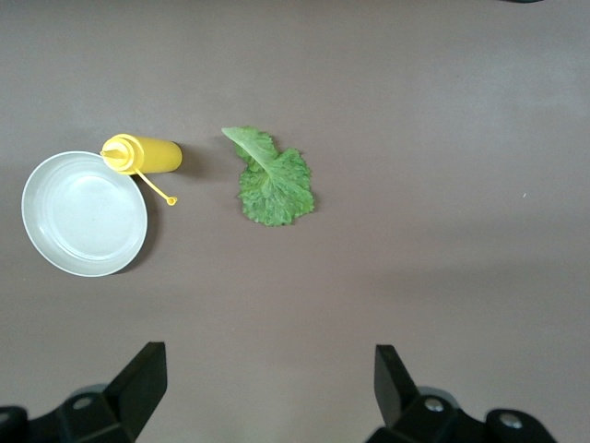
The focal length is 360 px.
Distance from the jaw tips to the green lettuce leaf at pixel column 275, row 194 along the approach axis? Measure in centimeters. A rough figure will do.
39

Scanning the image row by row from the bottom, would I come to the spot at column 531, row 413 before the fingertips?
yes

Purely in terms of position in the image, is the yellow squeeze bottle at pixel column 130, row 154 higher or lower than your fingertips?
higher

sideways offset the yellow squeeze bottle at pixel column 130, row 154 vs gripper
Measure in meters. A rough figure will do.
left: 0.18

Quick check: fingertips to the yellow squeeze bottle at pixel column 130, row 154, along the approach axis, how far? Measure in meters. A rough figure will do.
0.26

